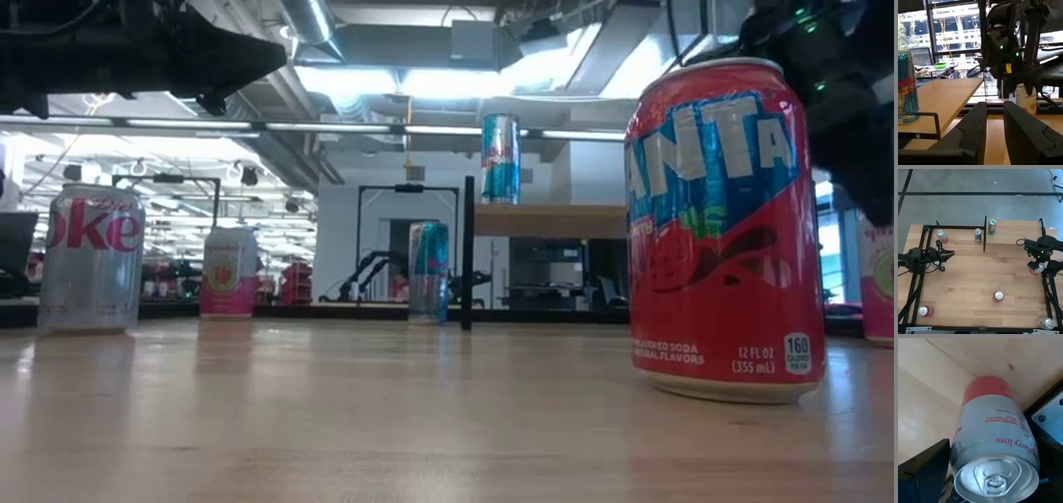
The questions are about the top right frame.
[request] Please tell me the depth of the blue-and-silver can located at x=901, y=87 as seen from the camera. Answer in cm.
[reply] 35.0 centimetres
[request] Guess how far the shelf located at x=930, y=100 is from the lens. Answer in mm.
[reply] 493 millimetres
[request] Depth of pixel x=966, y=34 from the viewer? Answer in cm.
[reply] 329.1 centimetres
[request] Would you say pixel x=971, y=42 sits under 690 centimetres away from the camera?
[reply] Yes
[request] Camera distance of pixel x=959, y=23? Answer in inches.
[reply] 128.4 inches
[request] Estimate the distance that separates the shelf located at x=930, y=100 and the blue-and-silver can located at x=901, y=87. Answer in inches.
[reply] 5.8 inches
